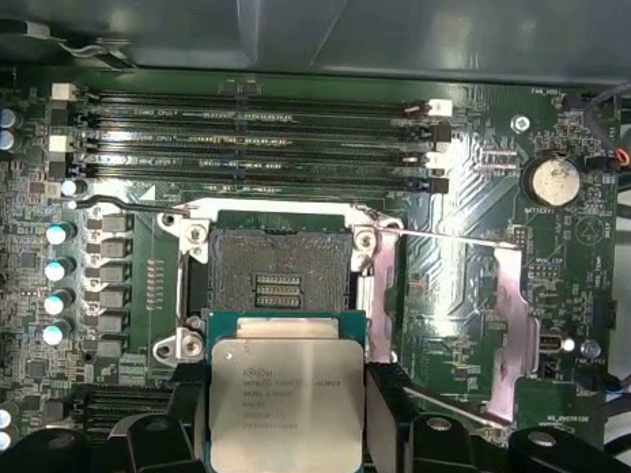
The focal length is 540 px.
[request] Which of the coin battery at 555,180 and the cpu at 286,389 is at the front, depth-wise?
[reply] the cpu
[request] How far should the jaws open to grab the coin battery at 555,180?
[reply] 0.024 meters
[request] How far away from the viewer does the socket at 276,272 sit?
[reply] 0.225 meters
